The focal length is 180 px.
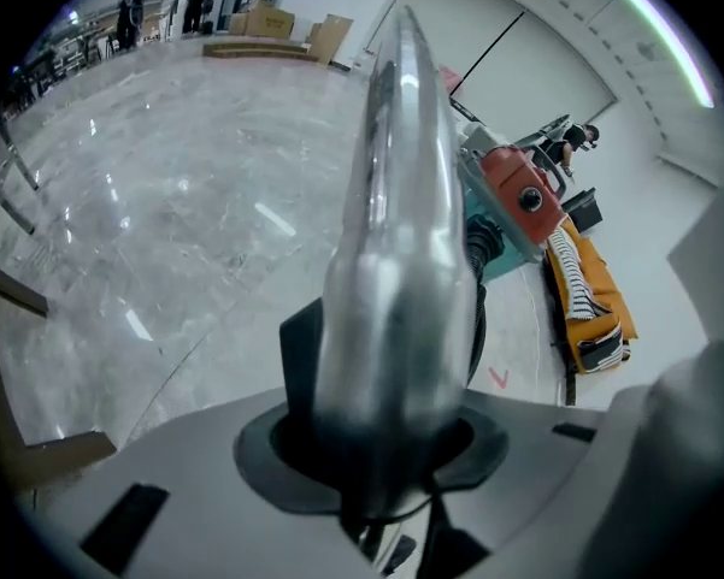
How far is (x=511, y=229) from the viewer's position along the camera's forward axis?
10.32 inches

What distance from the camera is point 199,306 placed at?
295 mm

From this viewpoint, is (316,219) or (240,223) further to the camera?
(316,219)

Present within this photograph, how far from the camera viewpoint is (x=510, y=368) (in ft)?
2.10

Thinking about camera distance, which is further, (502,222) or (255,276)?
(255,276)

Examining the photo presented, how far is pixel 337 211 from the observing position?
1.773 feet

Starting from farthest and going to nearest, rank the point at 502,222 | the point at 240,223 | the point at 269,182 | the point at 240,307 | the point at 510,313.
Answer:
the point at 510,313 → the point at 269,182 → the point at 240,223 → the point at 240,307 → the point at 502,222

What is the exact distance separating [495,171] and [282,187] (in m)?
0.55

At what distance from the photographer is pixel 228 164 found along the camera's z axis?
43.5cm

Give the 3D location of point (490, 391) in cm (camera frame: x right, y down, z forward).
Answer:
(48.1, 38.4, 54.0)

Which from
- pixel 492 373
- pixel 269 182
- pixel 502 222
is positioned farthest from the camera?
pixel 492 373

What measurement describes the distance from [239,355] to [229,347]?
0.082 feet

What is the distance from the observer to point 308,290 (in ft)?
1.35

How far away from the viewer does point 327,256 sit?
463 millimetres

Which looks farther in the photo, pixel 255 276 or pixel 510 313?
pixel 510 313

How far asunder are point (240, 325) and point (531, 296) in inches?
65.57

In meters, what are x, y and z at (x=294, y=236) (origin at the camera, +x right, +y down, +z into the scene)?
(-0.174, -0.137, 0.445)

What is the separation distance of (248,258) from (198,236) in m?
0.14

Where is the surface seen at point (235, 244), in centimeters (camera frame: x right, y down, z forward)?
(-29.5, -10.5, 37.0)

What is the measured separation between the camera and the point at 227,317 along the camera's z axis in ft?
1.03

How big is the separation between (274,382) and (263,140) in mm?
818

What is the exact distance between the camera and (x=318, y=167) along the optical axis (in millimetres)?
587

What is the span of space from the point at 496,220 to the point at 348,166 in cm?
62.4
